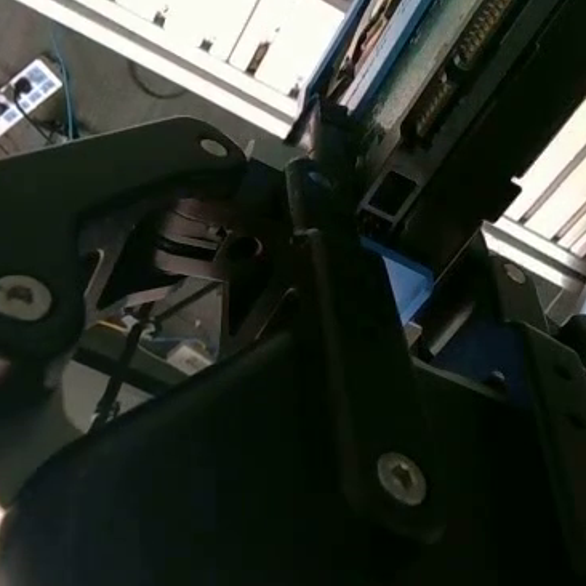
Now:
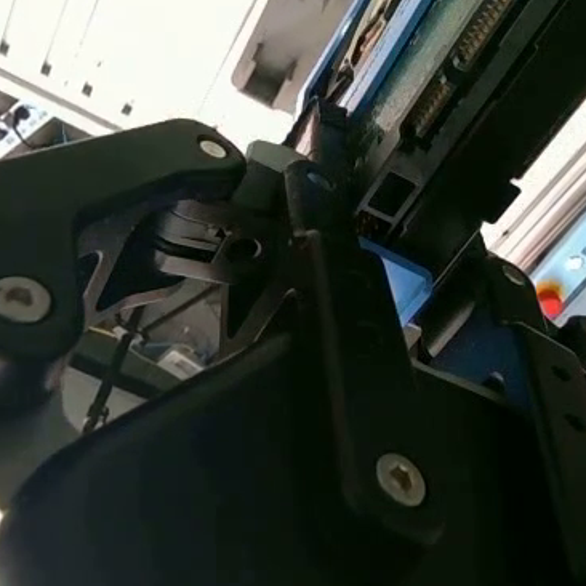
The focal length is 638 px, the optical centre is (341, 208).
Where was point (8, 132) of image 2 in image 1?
[9, 106]
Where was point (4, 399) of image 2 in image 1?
on the gripper
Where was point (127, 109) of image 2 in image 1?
[159, 20]
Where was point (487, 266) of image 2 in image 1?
on the gripper
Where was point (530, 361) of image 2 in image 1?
on the gripper
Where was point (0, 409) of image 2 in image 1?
on the gripper
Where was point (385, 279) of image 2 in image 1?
on the gripper
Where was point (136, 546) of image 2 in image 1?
on the gripper
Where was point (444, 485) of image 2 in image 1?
on the gripper
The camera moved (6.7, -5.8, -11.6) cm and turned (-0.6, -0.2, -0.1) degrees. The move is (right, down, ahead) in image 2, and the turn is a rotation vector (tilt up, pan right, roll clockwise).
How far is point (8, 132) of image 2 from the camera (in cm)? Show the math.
In image 1: (9, 106)
Lens distortion: small
Corrected for the turn = (9, 106) rotated by (0.6, 0.2, 0.1) degrees = (11, 99)
Disparity in y = 99 - 132 = -33 px
Pixels from centre = 99 - 208 = -109 px
Depth = (focal length * move down - pixels from centre * move ahead) / disparity = (638 * (-5.8) - (-109) * (-11.6)) / (-33) = (-3700.4 - 1264.4) / (-33) = -4964.8 / (-33) = 150.4 cm
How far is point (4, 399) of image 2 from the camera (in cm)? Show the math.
In image 1: it moves with the camera, so can't triangulate
Estimated depth ≈ 6.5 cm
